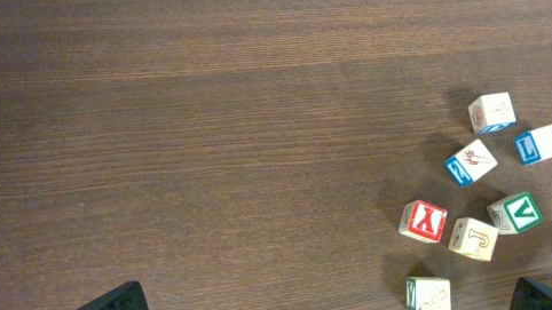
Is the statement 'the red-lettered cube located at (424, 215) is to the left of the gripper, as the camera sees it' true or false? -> false
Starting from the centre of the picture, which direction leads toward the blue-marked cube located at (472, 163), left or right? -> right
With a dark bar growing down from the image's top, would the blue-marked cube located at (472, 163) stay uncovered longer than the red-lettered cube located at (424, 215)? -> no
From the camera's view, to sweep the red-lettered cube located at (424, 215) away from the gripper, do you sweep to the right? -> yes
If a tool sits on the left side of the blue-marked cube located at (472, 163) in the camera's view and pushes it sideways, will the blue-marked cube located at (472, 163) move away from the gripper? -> yes
